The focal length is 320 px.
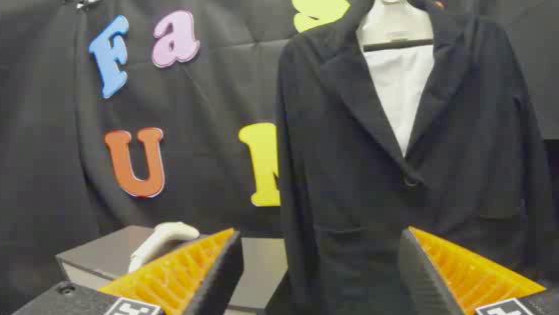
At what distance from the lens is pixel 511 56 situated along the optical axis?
423mm

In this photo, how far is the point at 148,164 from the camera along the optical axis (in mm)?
1173

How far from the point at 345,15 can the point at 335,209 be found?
37.6cm

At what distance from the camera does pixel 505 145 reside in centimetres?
42.0

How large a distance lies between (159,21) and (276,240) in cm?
98.3

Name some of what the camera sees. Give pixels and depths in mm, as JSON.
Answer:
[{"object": "grey box-like cabinet", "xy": [251, 303], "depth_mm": 477}, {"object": "dark woollen jacket", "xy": [415, 163], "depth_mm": 455}, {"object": "pale dress form", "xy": [393, 23], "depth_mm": 483}]

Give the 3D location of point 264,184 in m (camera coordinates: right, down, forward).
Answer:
(-0.052, 0.102, 1.052)

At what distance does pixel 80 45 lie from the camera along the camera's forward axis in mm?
1172

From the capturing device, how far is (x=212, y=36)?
1.027 meters

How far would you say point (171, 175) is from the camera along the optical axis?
1.153m

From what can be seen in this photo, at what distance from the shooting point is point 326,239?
1.671ft

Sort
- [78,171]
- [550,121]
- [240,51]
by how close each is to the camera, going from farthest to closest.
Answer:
[78,171]
[240,51]
[550,121]

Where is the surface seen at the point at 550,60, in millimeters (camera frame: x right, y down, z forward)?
(657, -245, 541)

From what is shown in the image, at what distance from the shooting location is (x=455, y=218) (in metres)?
0.446

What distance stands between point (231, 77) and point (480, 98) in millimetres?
797

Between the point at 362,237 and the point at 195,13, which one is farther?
the point at 195,13

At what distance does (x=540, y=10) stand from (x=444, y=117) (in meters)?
0.513

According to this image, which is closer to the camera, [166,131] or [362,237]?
[362,237]
